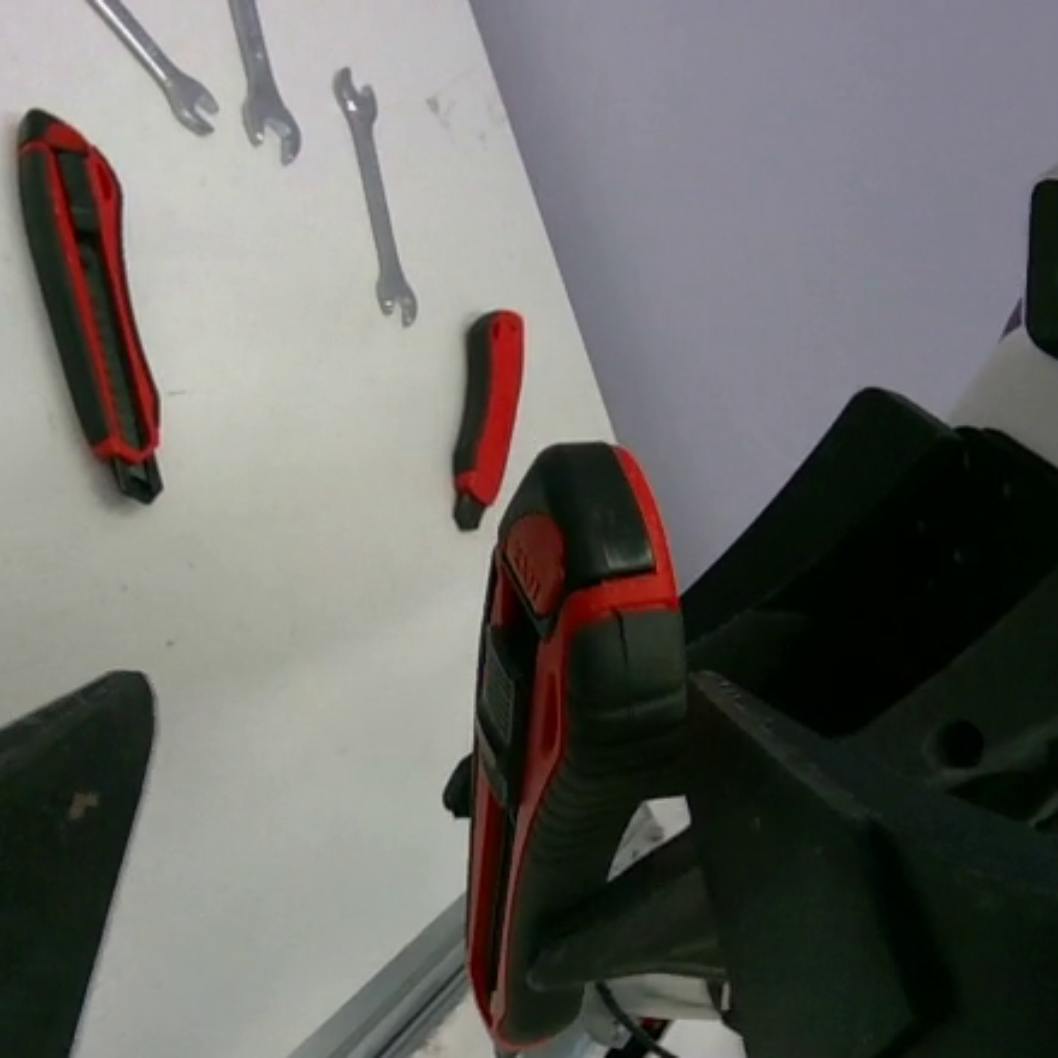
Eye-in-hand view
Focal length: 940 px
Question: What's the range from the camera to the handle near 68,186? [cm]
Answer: About 36.2 cm from the camera.

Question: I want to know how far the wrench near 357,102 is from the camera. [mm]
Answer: About 554 mm.

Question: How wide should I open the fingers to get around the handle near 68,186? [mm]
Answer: About 31 mm across.

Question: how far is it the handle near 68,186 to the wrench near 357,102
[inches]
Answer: 9.9 in or so.

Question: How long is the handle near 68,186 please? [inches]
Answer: About 5.9 in, I think.

